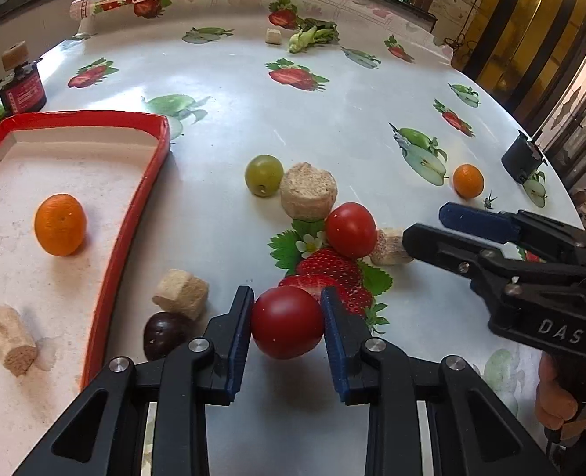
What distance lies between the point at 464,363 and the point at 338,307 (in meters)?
0.054

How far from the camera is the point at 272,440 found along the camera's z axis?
10.6 centimetres

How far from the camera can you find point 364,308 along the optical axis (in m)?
0.155

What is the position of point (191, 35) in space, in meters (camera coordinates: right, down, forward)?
(-0.160, -0.321, 0.320)

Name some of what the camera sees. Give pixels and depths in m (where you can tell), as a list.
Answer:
- orange (59, 230): 0.106 m
- table (222, 228): 0.161 m
- dark plum (163, 333): 0.102 m
- black cup (521, 157)
- dark jar (22, 87)
- red tomato (287, 322): 0.101 m

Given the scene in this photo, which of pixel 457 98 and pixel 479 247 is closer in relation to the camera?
pixel 479 247

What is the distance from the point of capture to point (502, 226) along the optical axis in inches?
5.51

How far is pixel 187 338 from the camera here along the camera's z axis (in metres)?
0.110

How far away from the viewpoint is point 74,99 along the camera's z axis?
0.645ft

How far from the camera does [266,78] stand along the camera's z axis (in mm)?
268

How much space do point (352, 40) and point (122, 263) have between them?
0.553 metres

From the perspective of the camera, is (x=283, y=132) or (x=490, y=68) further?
(x=490, y=68)

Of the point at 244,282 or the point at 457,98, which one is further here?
the point at 457,98

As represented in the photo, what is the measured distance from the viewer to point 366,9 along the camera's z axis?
1.316 ft

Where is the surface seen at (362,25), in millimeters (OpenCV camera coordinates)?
(155, -453, 435)

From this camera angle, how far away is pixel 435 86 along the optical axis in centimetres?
41.8

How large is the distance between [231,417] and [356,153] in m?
0.219

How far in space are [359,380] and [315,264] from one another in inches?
3.83
